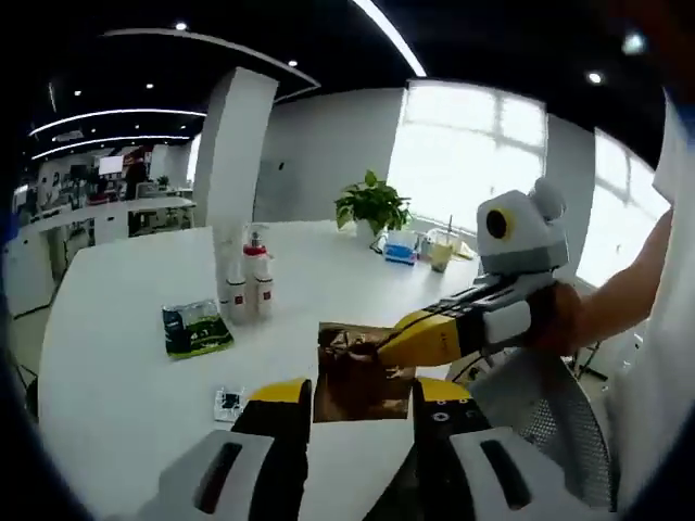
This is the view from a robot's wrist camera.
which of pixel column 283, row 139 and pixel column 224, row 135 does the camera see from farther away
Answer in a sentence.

Looking at pixel column 283, row 139 and pixel column 224, row 135, the one further back is pixel column 283, row 139.

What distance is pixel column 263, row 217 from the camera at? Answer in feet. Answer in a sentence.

Measured from the camera, pixel column 263, row 217 is 11.1 ft away.

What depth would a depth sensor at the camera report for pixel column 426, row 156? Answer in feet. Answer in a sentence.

Seen from the camera, pixel column 426, row 156 lies at a depth of 7.3 ft.

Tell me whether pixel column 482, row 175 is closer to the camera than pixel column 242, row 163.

yep

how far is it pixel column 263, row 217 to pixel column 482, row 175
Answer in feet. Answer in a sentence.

The segment joining pixel column 263, row 217 and pixel column 482, row 175 has a length of 10.4 ft.

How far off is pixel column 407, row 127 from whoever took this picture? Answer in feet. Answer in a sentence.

Pixel column 407, row 127 lies at roughly 7.3 ft from the camera.

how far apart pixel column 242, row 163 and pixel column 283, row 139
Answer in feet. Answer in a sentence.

Pixel column 283, row 139 lies at a distance from pixel column 242, row 163 of about 3.4 ft.

